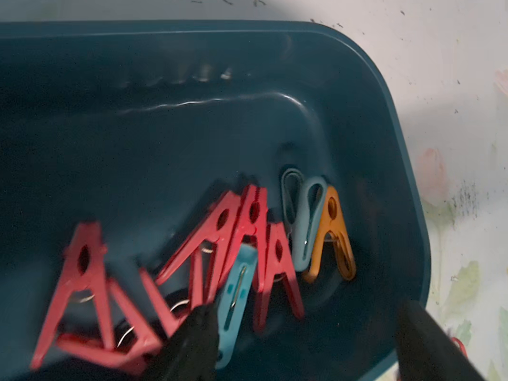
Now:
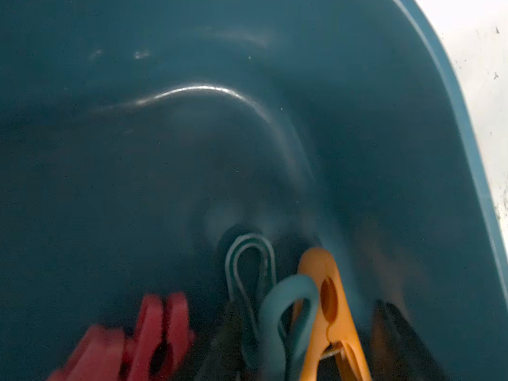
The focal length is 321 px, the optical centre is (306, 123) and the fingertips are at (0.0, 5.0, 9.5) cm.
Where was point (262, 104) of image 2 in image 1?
[306, 106]
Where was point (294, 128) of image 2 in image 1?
[320, 122]
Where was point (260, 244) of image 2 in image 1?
[298, 174]
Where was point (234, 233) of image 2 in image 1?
[286, 166]
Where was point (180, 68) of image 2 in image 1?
[268, 79]
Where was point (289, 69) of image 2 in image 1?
[319, 91]
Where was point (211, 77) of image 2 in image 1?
[282, 89]
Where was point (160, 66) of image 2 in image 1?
[260, 77]
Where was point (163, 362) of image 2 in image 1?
[250, 208]
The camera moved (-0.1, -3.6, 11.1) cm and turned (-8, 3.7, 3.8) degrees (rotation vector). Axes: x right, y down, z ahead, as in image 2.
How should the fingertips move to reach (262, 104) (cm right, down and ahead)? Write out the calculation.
In image 1: (306, 106)
Lens distortion: small
With the camera's turn undone = (306, 106) rotated by (8, -3.7, -3.8) degrees = (282, 61)
Shift in y = 61 - 104 = -43 px
Pixels from centre = 61 - 123 = -62 px
Depth = (focal length · move down - pixels from centre · move ahead) / shift = (321 · (-3.6) - (-62) · 11.1) / (-43) = (-1155.6 - (-688.2)) / (-43) = -467.4 / (-43) = 10.9 cm
Right of the camera = (x - centre x) · depth / focal length = (262 - 306) · 10.9 / 321 = -1.5 cm
Down from the camera = (y - centre y) · depth / focal length = (104 - 123) · 10.9 / 321 = -0.6 cm
Offset = (right, down, depth) - fingertips = (-1.5, -0.6, 10.9) - (0.0, 5.0, 9.5) = (-1.5, -5.6, 1.4) cm
Between the fingers? no
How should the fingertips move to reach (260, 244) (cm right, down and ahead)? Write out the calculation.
In image 1: (298, 174)
Lens distortion: small
With the camera's turn undone = (298, 174) rotated by (8, -3.7, -3.8) degrees = (279, 130)
Shift in y = 130 - 244 = -114 px
Pixels from centre = 130 - 123 = 7 px
Depth = (focal length · move down - pixels from centre · move ahead) / shift = (321 · (-3.6) - 7 · 11.1) / (-114) = (-1155.6 - 77.7) / (-114) = -1233.3 / (-114) = 10.8 cm
Right of the camera ≈ -1.5 cm
Down from the camera ≈ 3.8 cm
Offset = (right, down, depth) - fingertips = (-1.5, 3.8, 10.8) - (0.0, 5.0, 9.5) = (-1.5, -1.2, 1.3) cm
Between the fingers? no
